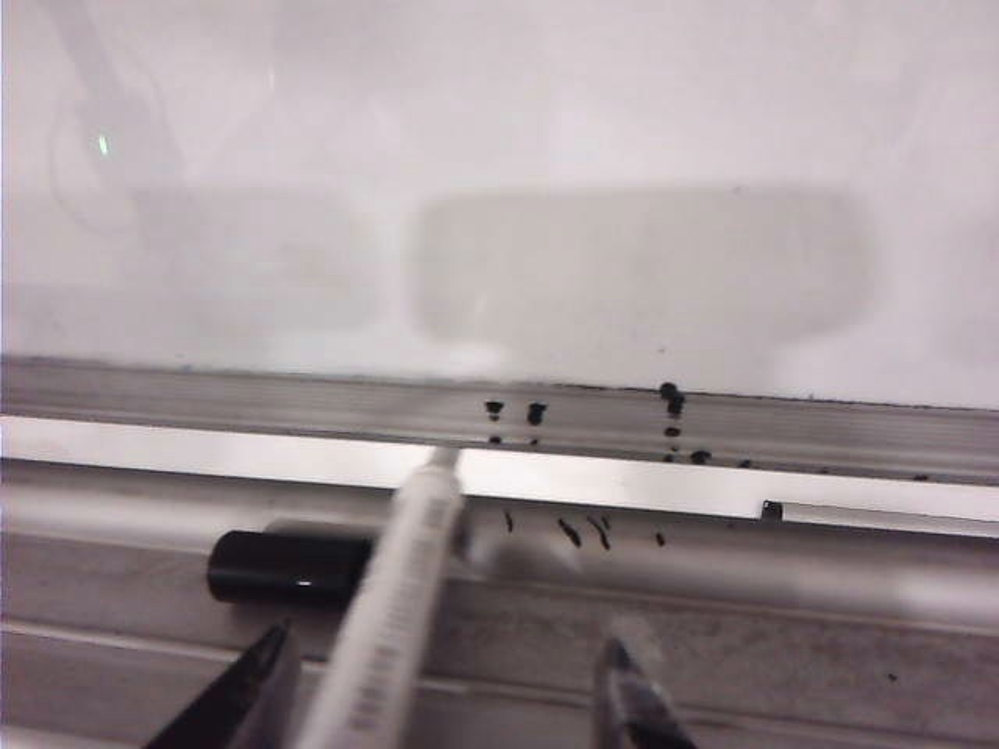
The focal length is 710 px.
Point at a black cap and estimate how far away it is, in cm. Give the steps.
Location: (289, 565)
Opposite edges: (286, 604), (292, 530)
Apparent size = sqrt((292 - 286)^2 + (604 - 530)^2) = 74 px
Actual size ≈ 1.5 cm
Distance = focal length * actual size / apparent size = 710 * 1.5 / 74 = 14.4 cm
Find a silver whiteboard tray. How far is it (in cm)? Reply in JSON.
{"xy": [874, 568], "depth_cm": 14.5}
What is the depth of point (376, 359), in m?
0.153
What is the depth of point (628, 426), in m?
0.149
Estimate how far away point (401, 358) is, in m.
0.152
